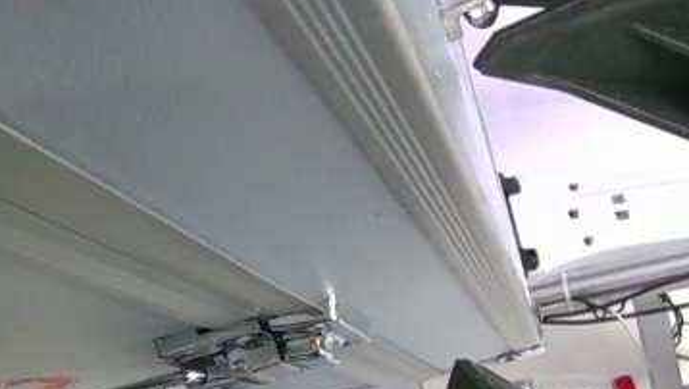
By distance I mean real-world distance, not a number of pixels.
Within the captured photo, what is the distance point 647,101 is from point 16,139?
0.209m

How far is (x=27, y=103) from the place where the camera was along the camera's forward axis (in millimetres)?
74

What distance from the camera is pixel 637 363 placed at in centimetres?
90.9

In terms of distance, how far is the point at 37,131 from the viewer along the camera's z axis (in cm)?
7.8

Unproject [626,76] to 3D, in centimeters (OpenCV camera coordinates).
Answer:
(7.6, -3.2, 24.4)

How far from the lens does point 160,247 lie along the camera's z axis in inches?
4.50

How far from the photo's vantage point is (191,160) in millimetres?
94

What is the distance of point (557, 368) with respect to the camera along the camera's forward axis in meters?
0.917

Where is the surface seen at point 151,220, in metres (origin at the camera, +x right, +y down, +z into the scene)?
(-0.025, 0.003, 0.105)

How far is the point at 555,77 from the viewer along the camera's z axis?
0.770 feet

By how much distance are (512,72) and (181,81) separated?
0.160 metres

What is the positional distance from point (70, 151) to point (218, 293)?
6.3 cm

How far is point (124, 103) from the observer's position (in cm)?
7.9

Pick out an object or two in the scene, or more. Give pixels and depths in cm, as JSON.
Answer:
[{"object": "latch", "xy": [247, 359], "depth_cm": 17.5}]

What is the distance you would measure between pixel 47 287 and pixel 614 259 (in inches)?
17.76
